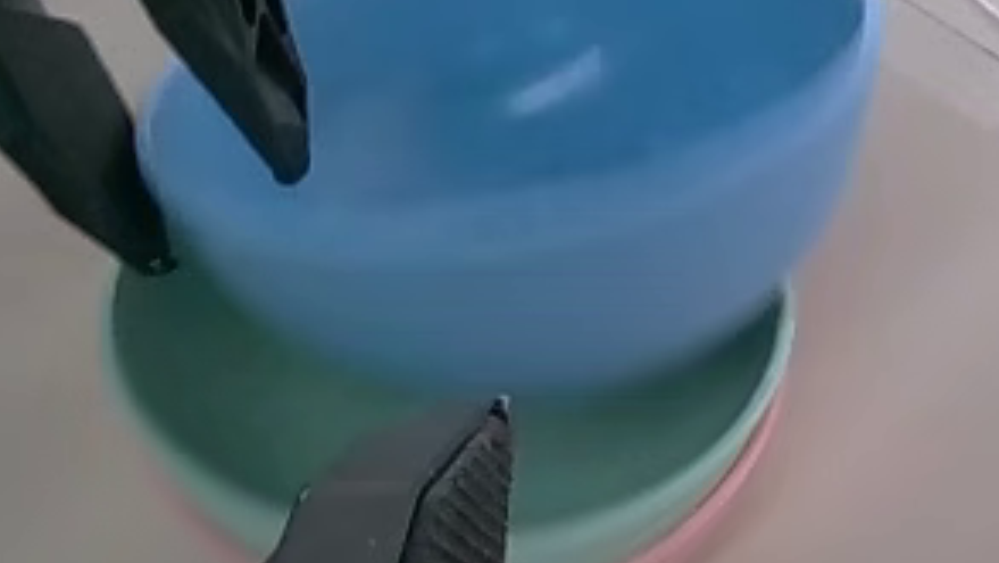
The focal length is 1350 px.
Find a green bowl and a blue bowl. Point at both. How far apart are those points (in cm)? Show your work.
Green bowl: at (625, 469), depth ≈ 24.9 cm
Blue bowl: at (588, 117), depth ≈ 30.4 cm
Offset in the image plane ≈ 7.2 cm
Depth offset = 30.4 - 24.9 = 5.5 cm
Straight-line distance = √(offset in the image plane² + depth offset²) = √(7.2² + 5.5²) = 9.1 cm
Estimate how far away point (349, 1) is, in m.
0.290
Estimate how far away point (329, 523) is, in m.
0.075
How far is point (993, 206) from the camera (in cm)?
37.1
